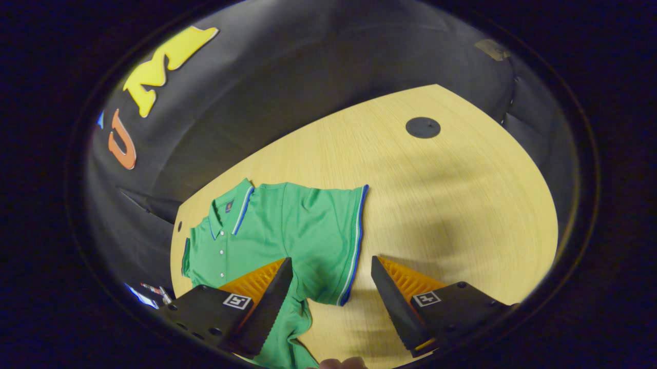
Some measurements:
(1) Determine whether the wooden table located at (x=436, y=205) or the sleeve located at (x=328, y=241) is closer to the camera.
Solution: The wooden table is closest.
(2) Between the wooden table located at (x=436, y=205) and pixel (x=316, y=77), how far is it? Round it.
Solution: ~31 centimetres
(3) Need to know the nearer one: pixel (x=316, y=77) or pixel (x=259, y=280).
Solution: Pixel (x=259, y=280) is the nearer one.
(4) Which is at a greater distance from the camera, pixel (x=201, y=166) or pixel (x=358, y=184)?
Solution: pixel (x=201, y=166)
